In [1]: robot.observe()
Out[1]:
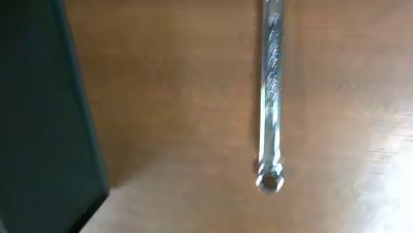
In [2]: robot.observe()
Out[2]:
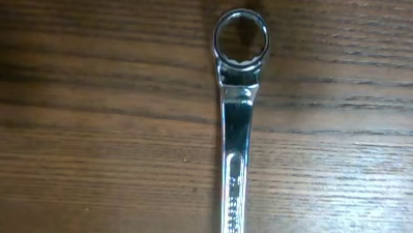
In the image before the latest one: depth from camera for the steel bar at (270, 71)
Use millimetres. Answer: 179
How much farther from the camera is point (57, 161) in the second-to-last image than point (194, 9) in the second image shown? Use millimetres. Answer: 89
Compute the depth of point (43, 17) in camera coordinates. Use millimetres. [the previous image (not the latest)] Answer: 186
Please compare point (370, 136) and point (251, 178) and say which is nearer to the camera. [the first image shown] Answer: point (370, 136)
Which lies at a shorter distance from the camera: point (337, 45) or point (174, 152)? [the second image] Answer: point (337, 45)
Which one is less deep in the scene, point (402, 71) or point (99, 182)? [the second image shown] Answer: point (402, 71)
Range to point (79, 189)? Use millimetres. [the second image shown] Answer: 145
